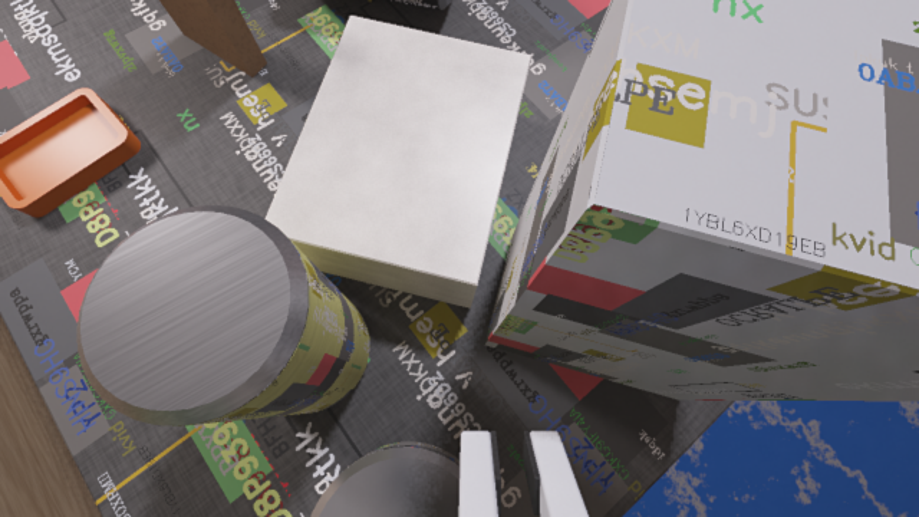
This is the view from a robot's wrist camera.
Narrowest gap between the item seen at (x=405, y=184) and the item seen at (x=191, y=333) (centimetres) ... 1.1
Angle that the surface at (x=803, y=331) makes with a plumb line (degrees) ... 0
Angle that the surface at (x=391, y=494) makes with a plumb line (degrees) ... 90
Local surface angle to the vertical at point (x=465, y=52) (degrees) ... 90
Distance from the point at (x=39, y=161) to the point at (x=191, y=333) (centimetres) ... 24.5
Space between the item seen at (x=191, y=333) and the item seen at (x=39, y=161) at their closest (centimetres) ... 13.9
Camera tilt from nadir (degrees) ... 18
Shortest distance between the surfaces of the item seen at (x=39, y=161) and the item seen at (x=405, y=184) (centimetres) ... 12.1
